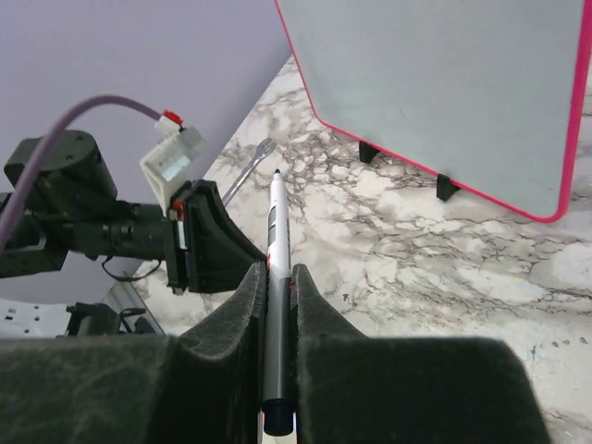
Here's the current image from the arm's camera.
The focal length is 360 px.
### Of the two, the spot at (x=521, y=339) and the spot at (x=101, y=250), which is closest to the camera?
The spot at (x=521, y=339).

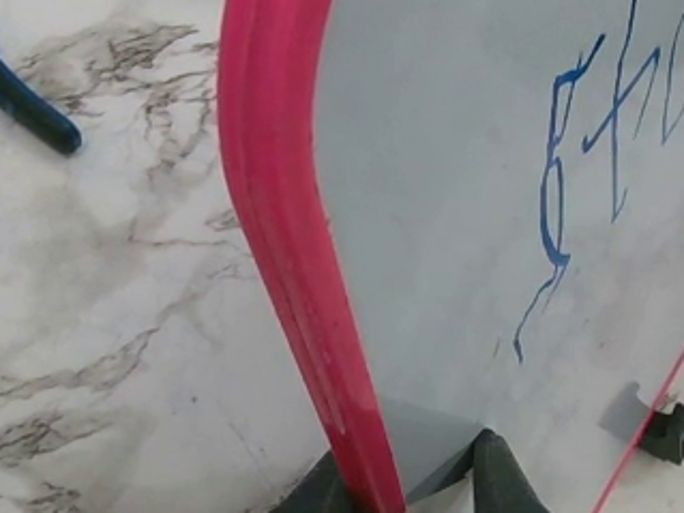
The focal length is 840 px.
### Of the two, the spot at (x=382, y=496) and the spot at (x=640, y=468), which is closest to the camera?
The spot at (x=382, y=496).

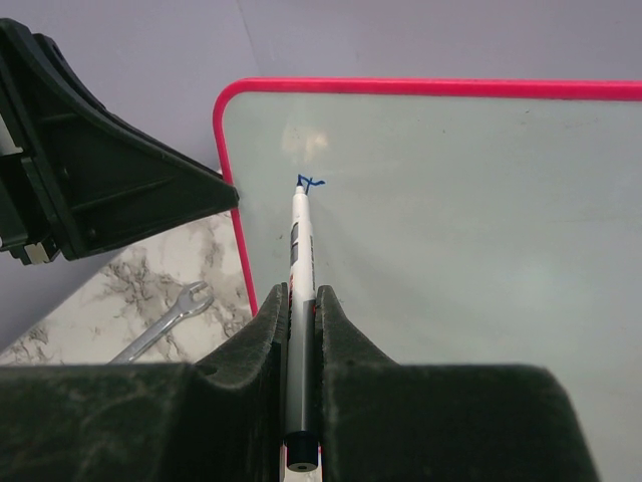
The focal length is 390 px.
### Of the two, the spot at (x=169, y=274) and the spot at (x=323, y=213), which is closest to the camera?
The spot at (x=323, y=213).

